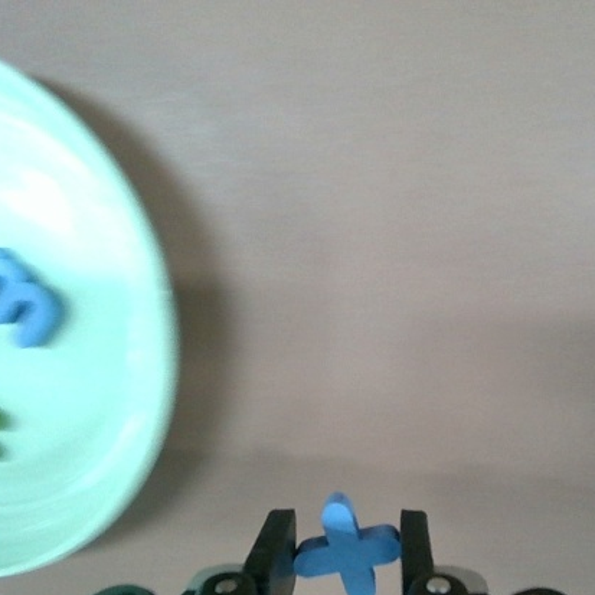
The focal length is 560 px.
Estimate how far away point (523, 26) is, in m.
0.19
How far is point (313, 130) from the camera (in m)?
0.20
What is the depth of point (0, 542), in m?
0.23
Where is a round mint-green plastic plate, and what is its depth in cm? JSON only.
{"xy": [12, 173], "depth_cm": 20.9}
